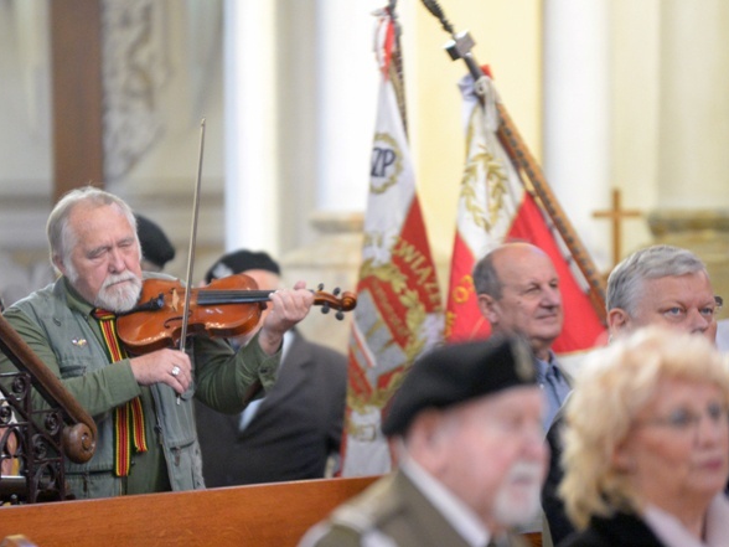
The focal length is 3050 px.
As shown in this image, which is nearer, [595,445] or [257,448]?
[595,445]

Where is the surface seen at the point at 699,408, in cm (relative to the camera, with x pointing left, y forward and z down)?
(-54, 492, 22)

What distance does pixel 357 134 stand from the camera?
14.4 meters

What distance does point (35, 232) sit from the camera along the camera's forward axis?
1852 centimetres

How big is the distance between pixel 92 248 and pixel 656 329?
3.30 metres

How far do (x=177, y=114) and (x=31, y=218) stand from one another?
110 cm

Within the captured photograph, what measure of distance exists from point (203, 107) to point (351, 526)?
14455mm

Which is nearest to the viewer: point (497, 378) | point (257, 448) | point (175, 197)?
point (497, 378)

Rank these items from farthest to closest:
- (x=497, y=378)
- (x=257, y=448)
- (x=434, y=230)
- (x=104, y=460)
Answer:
(x=434, y=230) > (x=257, y=448) > (x=104, y=460) > (x=497, y=378)

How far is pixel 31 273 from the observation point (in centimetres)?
1832

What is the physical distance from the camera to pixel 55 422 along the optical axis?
7783 millimetres

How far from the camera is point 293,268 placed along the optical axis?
569 inches

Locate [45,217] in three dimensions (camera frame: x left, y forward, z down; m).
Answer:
(1.94, 18.60, -0.34)

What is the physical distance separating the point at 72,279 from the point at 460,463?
4023 millimetres

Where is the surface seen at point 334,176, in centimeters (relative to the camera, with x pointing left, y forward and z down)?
(14, 1448, -46)

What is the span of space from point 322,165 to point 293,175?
138 cm

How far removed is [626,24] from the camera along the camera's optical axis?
54.7 feet

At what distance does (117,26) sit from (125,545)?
11113mm

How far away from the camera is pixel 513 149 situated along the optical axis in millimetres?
11374

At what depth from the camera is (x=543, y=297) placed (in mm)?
9038

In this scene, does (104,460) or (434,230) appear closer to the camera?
(104,460)

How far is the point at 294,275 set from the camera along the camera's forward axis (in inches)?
568

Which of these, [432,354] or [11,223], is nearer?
[432,354]
